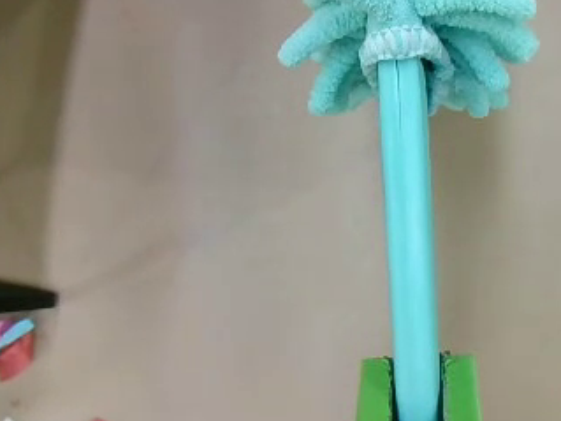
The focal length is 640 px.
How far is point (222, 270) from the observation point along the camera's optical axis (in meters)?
0.402

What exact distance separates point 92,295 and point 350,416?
0.622 ft

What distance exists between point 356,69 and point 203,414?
31.3 cm

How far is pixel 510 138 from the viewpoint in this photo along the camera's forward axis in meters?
0.366

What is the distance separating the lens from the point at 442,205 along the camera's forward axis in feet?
1.223

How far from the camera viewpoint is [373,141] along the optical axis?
38.5 centimetres

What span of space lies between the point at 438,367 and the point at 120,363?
329 millimetres

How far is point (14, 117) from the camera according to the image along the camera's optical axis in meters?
0.451

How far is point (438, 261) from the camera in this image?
1.215 ft

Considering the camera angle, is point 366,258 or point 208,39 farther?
point 208,39

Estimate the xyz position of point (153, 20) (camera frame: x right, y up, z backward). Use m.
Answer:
(-0.091, 0.131, -0.428)

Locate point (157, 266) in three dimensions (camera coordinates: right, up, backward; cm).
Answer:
(-8.1, -3.6, -41.3)

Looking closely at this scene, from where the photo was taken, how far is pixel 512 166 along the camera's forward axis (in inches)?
14.35

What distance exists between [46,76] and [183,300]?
0.195 m

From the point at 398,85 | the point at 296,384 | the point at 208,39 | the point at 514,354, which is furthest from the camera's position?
the point at 208,39

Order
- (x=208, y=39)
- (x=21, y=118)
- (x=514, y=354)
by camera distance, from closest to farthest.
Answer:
(x=514, y=354)
(x=208, y=39)
(x=21, y=118)

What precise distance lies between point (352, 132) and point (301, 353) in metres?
0.138

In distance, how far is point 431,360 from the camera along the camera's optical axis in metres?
0.124

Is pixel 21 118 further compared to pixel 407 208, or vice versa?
pixel 21 118

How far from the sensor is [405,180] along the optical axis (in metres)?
0.124

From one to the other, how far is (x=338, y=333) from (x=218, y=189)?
11.7 cm

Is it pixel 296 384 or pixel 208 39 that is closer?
pixel 296 384

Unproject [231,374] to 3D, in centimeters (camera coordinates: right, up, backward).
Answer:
(-3.3, -10.3, -39.6)
